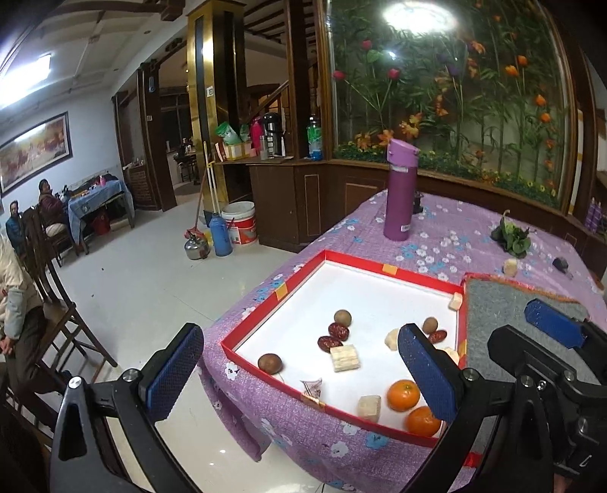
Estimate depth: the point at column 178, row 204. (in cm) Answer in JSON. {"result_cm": 339}
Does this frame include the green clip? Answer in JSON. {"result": false}
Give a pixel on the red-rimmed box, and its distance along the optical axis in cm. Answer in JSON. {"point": [275, 296], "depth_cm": 32}
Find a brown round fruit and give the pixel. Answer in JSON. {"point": [342, 317]}
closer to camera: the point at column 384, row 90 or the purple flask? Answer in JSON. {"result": "purple flask"}
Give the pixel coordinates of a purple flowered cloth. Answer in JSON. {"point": [448, 242]}
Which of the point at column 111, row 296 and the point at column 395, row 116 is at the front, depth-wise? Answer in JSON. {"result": "point at column 395, row 116"}
